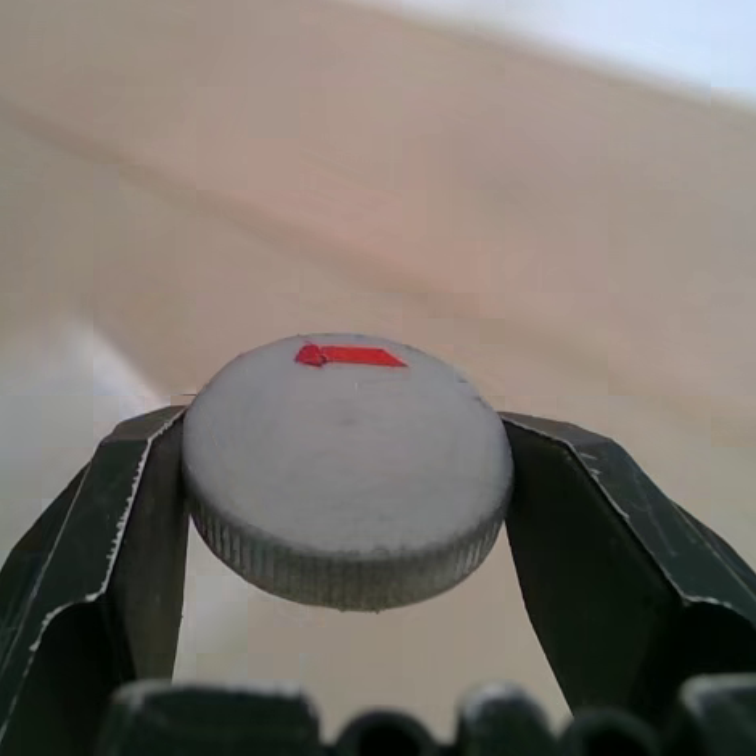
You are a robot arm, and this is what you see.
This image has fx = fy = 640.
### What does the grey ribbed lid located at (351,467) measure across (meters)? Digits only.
0.043

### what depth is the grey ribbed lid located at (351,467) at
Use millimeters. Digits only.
83

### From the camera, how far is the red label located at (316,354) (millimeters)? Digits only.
104

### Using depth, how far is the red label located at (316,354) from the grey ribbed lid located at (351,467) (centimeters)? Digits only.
2.6

